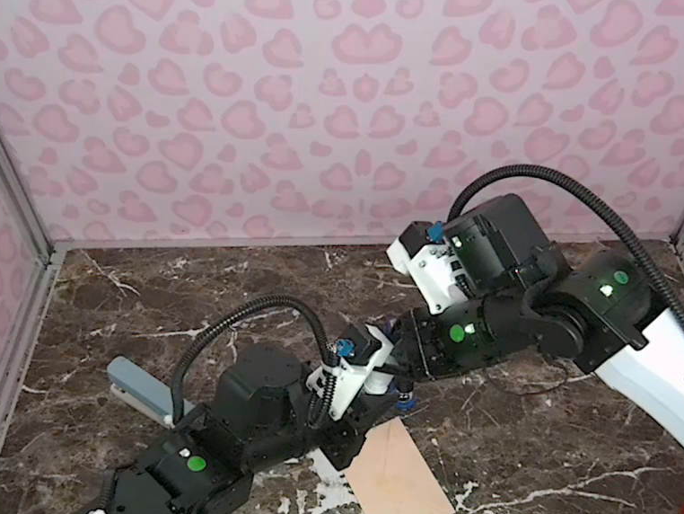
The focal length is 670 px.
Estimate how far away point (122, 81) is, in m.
1.023
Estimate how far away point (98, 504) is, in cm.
51.4
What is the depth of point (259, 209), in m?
1.221
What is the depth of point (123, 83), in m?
1.028
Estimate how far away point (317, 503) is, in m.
0.917
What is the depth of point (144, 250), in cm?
123.5
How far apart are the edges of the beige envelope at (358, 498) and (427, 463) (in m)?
0.108
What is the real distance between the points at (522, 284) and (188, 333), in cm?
70.7
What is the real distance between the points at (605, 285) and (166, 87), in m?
0.781
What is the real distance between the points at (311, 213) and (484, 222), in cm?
72.2
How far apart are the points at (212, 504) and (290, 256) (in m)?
0.708
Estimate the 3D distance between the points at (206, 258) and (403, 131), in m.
0.411
